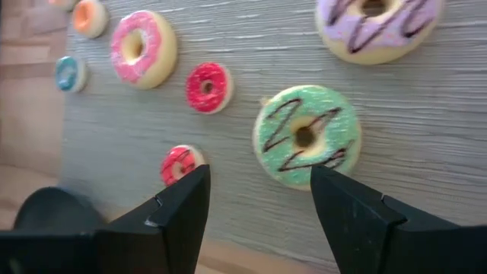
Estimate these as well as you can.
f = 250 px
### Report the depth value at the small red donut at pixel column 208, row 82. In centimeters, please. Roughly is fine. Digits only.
25

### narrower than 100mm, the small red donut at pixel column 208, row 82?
yes

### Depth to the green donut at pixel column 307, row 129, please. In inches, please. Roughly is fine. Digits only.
8

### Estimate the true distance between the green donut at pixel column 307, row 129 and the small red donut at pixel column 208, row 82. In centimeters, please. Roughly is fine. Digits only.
11

